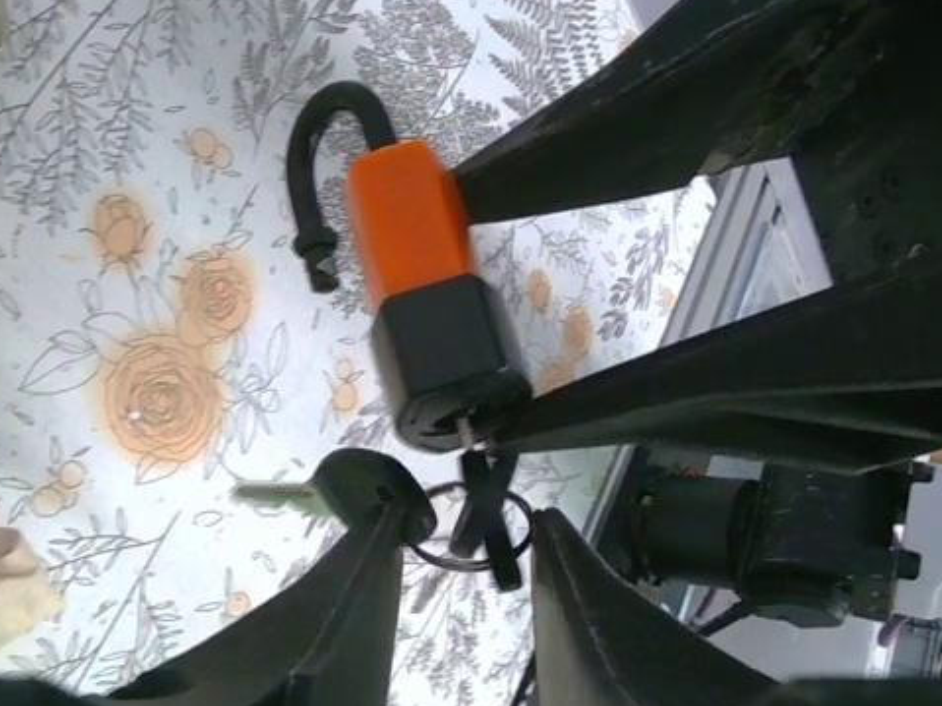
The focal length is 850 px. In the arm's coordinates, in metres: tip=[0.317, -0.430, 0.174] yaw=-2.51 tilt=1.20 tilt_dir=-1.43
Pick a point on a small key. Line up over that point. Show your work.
Small key: at (360, 480)
Spot straight below the gripper: (58, 503)
Error right in the image: about -0.011 m, after correcting for the viewing angle (in raw pixels, the point is right of the landing spot)
Error up in the image: about 0.005 m
Image right, in the arm's axes = (cos(yaw), sin(yaw)) = (cos(-2.51), sin(-2.51)) = (-0.807, -0.590)
Image up, in the arm's axes = (-sin(yaw), cos(yaw)) = (0.590, -0.807)
Move = error right * image right + error up * image up = -0.011 * (-0.807, -0.590) + 0.005 * (0.590, -0.807) = (0.012, 0.002) m
New position = tip + move = (0.317, -0.430) + (0.012, 0.002) = (0.329, -0.428) m
Length of the move = sqrt(0.012^2 + 0.002^2) = 0.012 m
Lined up already (within 0.02 m)? 0.012 < 0.02, so yes
